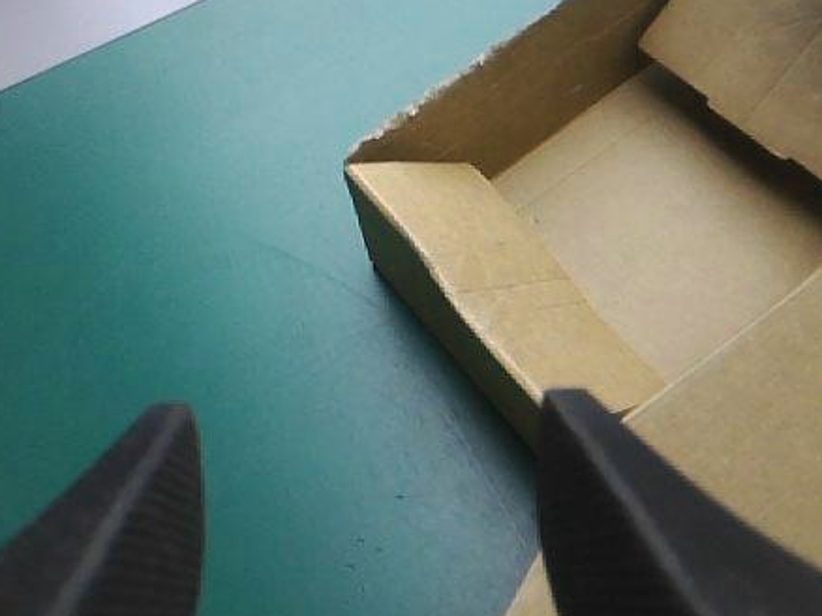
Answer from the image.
left or right for the lid at (815,415)
=> right
tcp to the lid at (815,415) along the approach axis, how far
=> around 8.8 in
